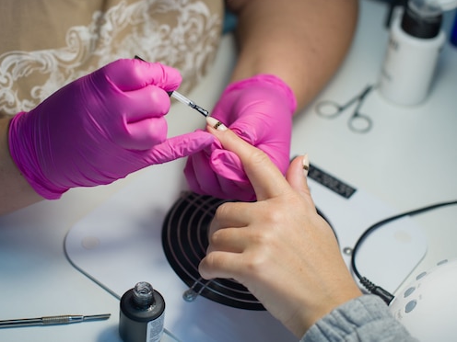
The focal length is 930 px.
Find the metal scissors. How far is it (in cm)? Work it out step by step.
Location: (357, 116)
Edges: (315, 107), (370, 119)
Apparent span = √((370 − 315)² + (119 − 107)²) = 56 px
Real span ≈ 4.9 cm
Distance = focal length × real span ÷ apparent span = 930 × 4.9 ÷ 56 = 81.4 cm
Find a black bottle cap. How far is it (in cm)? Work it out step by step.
Location: (422, 18)
Edges: (407, 3), (436, 36)
Apparent span = √((436 − 407)² + (36 − 3)²) = 44 px
Real span ≈ 3.7 cm
Distance = focal length × real span ÷ apparent span = 930 × 3.7 ÷ 44 = 78.2 cm
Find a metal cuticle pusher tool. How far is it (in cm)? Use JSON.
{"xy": [18, 323], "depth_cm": 61.2}
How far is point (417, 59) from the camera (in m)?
0.793
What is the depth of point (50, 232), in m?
0.684
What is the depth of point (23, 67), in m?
0.697
